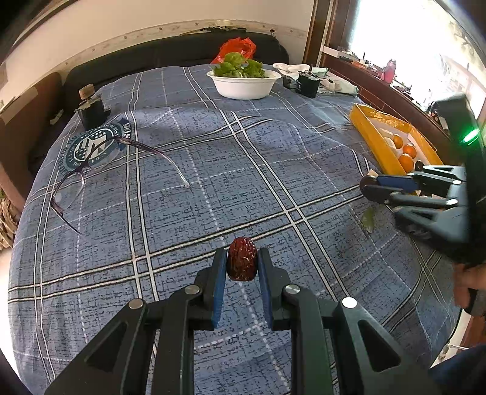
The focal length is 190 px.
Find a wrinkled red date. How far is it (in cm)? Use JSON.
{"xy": [242, 268], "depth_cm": 11.0}
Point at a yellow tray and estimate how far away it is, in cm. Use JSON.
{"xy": [360, 115], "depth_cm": 29.9}
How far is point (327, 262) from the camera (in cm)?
15.9
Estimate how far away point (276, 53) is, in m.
1.142
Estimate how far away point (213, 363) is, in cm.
10.0
